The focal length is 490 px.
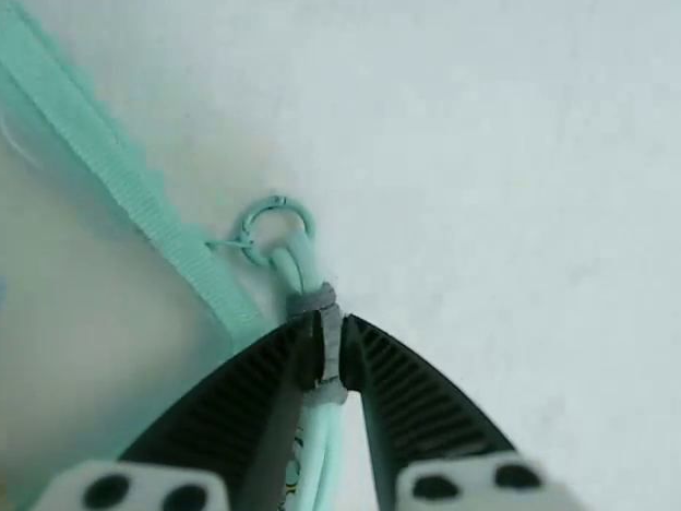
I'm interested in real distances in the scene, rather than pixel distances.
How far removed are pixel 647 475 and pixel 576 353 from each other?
0.058 m

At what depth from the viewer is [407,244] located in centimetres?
16.4

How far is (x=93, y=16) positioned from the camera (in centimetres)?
14.7

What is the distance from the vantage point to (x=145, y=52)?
0.491ft

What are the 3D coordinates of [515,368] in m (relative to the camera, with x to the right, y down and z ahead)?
(0.062, 0.040, 0.172)

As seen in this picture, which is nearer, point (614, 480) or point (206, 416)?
point (206, 416)

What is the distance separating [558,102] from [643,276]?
0.070m

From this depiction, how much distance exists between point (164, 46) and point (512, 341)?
0.148 metres

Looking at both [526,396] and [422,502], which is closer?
[422,502]

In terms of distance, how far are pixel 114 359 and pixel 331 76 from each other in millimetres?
112

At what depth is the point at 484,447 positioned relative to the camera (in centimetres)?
8.5

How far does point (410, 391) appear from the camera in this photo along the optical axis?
10.1 centimetres

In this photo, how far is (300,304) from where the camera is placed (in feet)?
0.503

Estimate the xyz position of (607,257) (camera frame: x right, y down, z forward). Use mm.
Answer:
(95, 1, 174)

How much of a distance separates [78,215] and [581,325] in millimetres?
170

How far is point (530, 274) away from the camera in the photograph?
0.171 meters

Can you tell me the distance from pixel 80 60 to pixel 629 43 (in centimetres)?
18.0

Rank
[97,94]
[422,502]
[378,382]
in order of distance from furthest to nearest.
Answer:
[97,94] > [378,382] > [422,502]

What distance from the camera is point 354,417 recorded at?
0.536 feet

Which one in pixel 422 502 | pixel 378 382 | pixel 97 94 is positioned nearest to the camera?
pixel 422 502

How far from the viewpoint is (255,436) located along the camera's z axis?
3.54 inches

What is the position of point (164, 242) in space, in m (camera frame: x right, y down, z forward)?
(-0.052, -0.004, 0.145)
